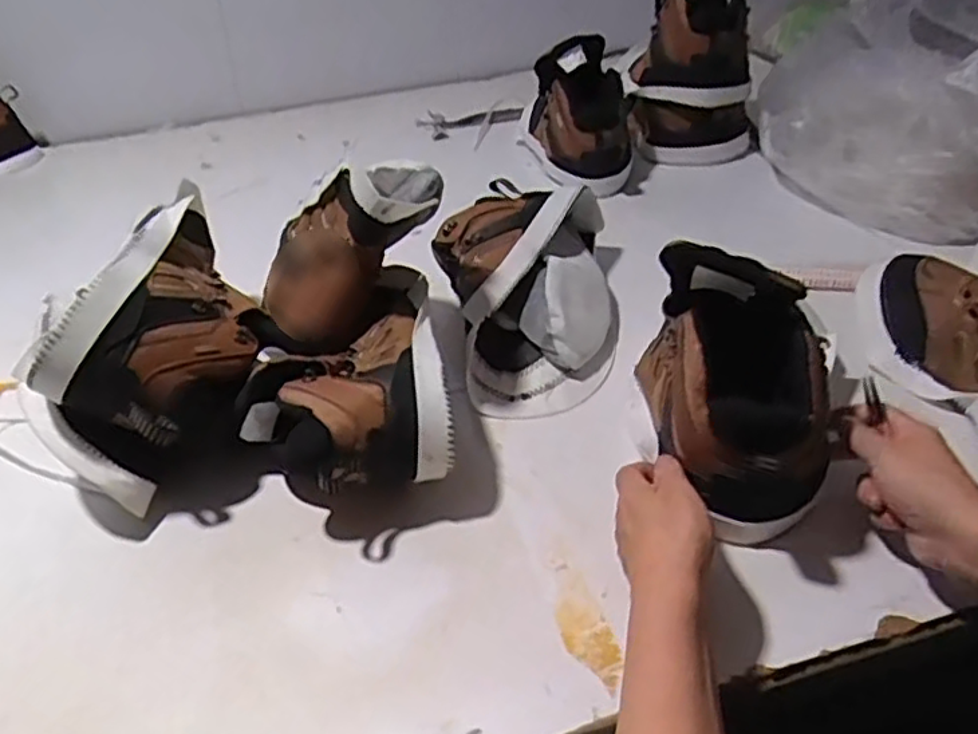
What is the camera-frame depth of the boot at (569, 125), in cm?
100.9
